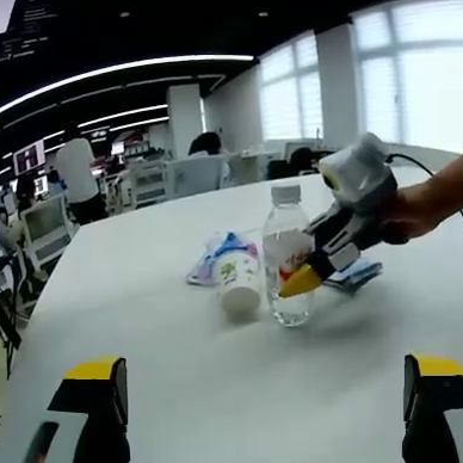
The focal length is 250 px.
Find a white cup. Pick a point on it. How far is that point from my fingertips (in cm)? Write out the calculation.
Where the fingertips would meet: at (252, 350), depth: about 12.4 cm
White cup: at (236, 269), depth: about 35.0 cm
Ahead = object depth - fingertip depth = 35.0 - 12.4 = 22.6 cm
Right of the fingertips: about -2.6 cm
Down from the fingertips: about -2.9 cm
Straight-line distance = sqrt(ahead^2 + right^2 + down^2) = sqrt(22.6^2 + (-2.6)^2 + (-2.9)^2) = 22.9 cm
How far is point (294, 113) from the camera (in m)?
3.672
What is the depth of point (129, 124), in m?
5.125
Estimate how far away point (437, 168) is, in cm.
194.9
